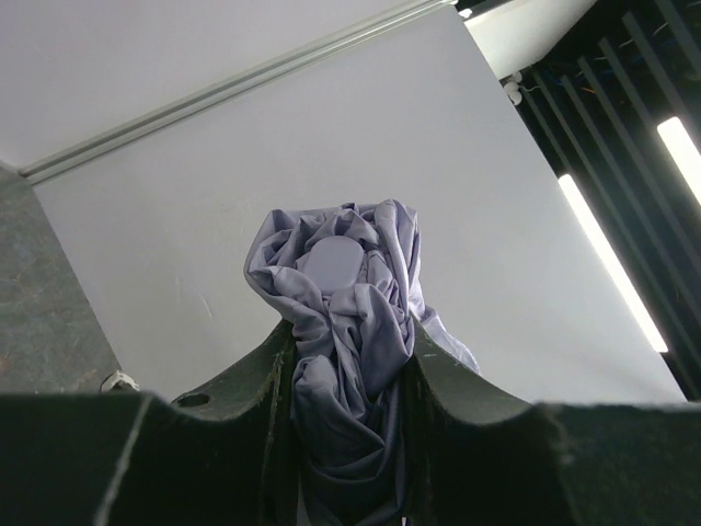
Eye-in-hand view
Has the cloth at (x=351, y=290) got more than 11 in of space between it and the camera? No.
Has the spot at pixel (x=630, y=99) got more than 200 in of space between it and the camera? No.
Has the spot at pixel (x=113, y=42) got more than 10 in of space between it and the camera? Yes.
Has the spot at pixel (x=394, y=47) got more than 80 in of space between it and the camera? No.
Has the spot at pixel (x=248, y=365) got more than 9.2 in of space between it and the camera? No.
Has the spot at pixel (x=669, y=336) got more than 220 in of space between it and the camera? No.
